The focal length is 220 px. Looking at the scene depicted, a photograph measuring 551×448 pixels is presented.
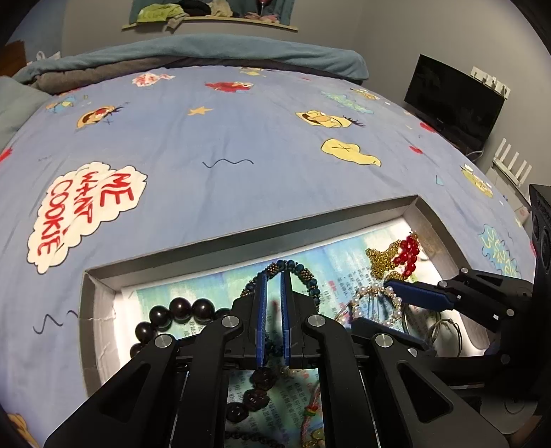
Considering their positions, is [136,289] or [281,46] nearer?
[136,289]

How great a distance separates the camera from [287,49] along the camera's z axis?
76.8 centimetres

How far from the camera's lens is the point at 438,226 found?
0.175 meters

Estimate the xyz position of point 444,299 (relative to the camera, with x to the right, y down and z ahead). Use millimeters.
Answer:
(118, 52, 112)

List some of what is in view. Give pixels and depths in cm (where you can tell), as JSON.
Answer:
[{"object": "black bead bracelet", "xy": [189, 306]}, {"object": "bedspread", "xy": [204, 133], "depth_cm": 28.2}, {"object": "blue beaded bracelet", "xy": [303, 271]}]

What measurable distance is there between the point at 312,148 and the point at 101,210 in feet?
0.894

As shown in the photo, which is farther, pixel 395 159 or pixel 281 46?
pixel 281 46

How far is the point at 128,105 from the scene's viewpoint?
34.3 centimetres

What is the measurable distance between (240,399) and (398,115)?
0.827m

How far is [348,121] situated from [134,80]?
640 millimetres

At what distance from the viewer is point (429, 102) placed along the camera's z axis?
107.0 centimetres

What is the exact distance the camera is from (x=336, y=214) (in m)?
0.161

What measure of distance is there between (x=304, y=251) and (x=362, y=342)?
4.03 inches

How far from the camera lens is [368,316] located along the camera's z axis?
14.0 cm

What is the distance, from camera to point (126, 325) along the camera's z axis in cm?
10.7

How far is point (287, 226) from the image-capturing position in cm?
14.6

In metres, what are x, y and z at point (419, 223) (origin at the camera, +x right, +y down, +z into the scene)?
(0.153, -0.001, 0.195)

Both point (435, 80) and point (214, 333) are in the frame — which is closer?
point (214, 333)
